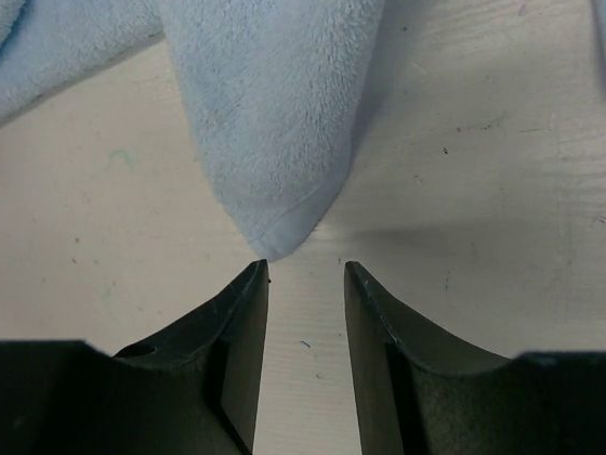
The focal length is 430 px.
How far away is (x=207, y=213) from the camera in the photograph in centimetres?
18.8

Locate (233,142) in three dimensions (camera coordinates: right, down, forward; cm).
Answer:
(-2.7, -3.2, 16.2)

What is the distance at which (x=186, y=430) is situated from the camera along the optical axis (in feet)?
0.20

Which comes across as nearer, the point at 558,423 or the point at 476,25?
the point at 558,423

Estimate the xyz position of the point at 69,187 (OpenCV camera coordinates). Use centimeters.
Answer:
(-12.0, -2.0, 21.8)

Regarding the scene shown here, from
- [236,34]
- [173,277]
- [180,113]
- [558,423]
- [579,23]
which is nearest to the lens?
[558,423]

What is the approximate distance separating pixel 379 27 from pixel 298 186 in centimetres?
6.1

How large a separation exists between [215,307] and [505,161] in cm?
9.9

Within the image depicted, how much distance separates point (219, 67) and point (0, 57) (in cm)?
12.4

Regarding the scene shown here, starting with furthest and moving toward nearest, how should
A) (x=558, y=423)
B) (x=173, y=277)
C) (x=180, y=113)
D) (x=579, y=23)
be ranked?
(x=173, y=277) → (x=180, y=113) → (x=579, y=23) → (x=558, y=423)

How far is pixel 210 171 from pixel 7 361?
14.4cm

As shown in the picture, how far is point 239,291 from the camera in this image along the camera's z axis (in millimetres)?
112

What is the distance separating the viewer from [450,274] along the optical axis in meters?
0.15

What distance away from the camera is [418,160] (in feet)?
0.47

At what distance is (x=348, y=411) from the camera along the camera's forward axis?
0.645 ft

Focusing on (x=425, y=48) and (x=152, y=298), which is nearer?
(x=425, y=48)

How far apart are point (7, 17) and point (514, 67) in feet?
0.67

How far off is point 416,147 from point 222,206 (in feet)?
0.28

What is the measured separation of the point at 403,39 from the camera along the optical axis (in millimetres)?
132

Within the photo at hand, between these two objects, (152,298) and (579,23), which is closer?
(579,23)

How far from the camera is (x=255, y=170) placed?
0.16 meters

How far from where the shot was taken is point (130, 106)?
185mm

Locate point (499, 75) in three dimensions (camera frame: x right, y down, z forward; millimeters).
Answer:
(59, -46, 125)
